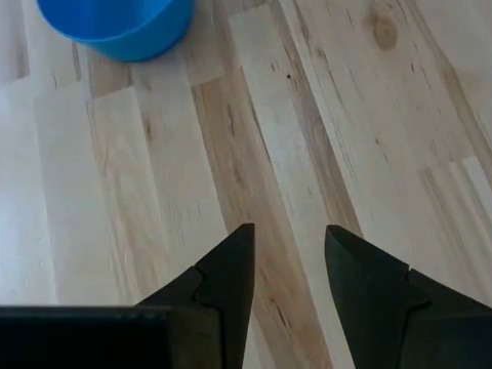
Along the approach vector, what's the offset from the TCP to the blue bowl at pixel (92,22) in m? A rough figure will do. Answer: 0.22 m.
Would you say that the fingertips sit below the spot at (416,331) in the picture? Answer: No.
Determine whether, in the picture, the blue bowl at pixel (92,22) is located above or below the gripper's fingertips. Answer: In the picture, the blue bowl at pixel (92,22) is above the gripper's fingertips.
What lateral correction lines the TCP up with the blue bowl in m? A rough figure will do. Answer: It's 0.16 m to the left.
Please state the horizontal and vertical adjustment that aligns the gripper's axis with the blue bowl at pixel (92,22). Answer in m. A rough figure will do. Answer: It's 0.16 m to the left and 0.09 m up.
